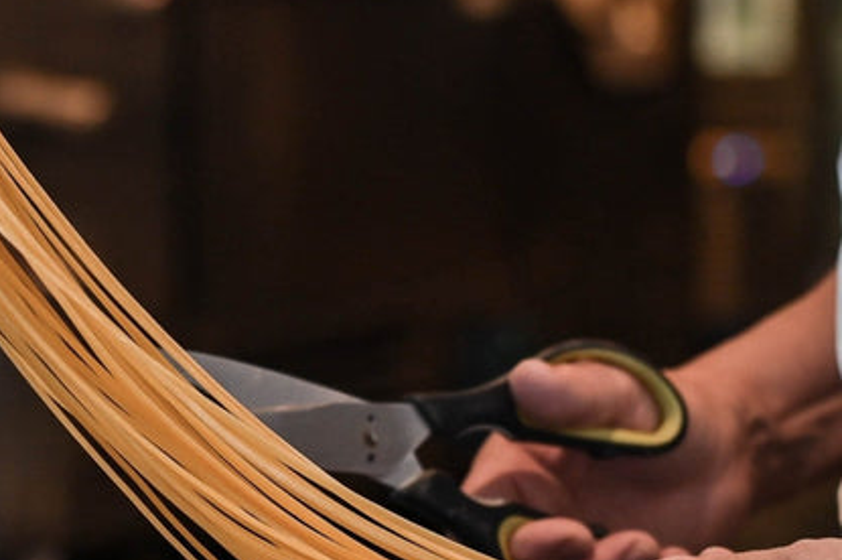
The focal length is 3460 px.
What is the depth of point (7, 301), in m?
1.27
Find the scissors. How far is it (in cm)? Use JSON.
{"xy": [443, 437], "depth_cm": 141.8}
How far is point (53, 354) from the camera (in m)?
1.27
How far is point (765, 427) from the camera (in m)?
1.60
